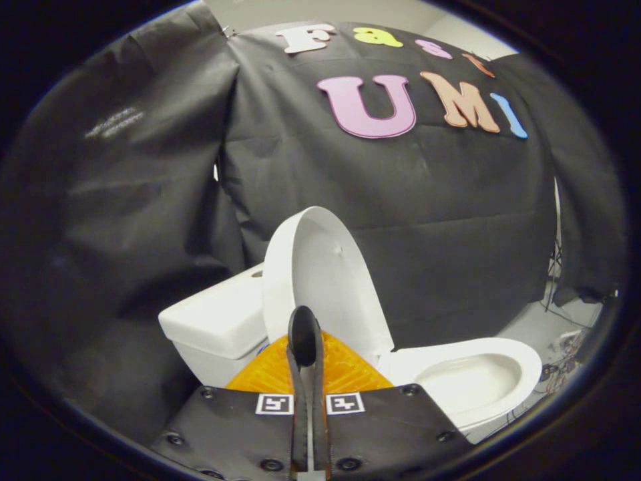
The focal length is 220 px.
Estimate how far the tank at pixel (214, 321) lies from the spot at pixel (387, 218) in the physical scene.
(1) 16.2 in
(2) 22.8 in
(2) 22.8 in
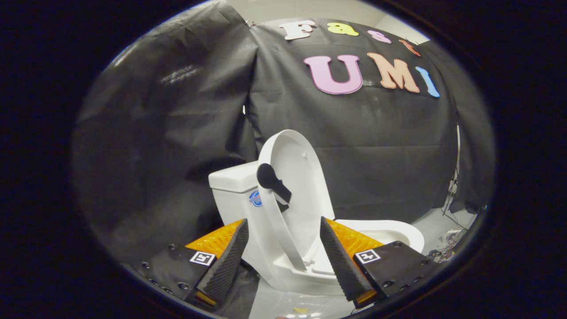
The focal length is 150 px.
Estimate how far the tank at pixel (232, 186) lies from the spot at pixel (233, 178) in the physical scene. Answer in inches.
0.8 in
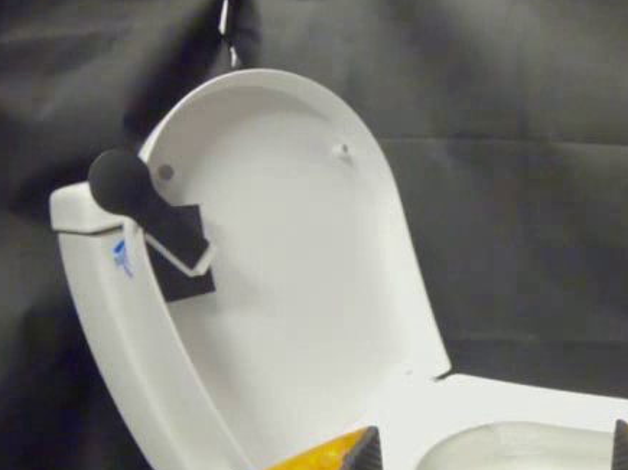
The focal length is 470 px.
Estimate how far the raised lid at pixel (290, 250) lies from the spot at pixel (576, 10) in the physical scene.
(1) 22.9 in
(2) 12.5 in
(1) 22.9 in
